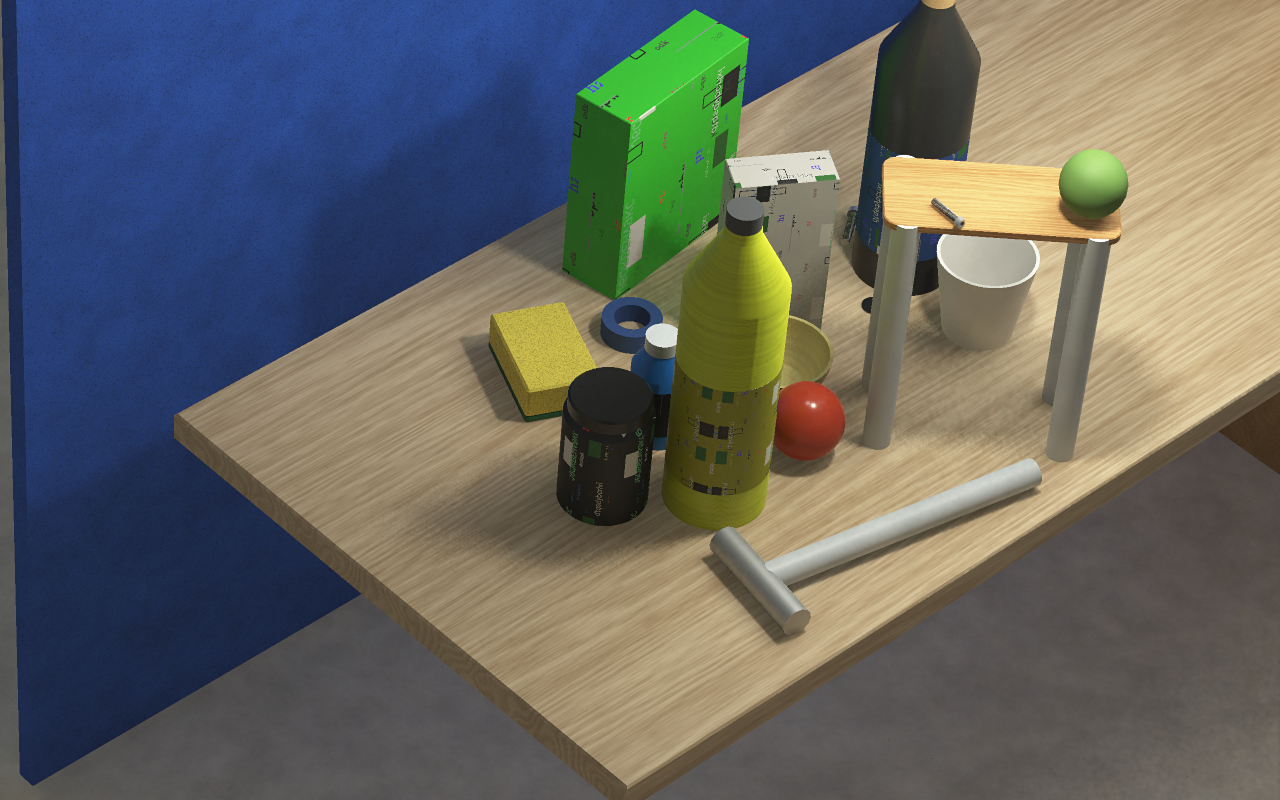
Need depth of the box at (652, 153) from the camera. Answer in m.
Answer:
roughly 4.09 metres
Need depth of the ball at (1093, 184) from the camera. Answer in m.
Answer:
roughly 3.87 metres
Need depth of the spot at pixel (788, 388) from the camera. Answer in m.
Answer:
roughly 4.00 metres
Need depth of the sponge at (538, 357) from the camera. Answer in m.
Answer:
roughly 4.05 metres
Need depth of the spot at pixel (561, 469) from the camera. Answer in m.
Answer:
roughly 3.93 metres
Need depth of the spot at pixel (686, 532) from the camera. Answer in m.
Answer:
roughly 3.95 metres
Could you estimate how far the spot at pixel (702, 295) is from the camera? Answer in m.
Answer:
roughly 3.81 metres
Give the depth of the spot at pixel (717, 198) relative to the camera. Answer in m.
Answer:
roughly 4.23 metres
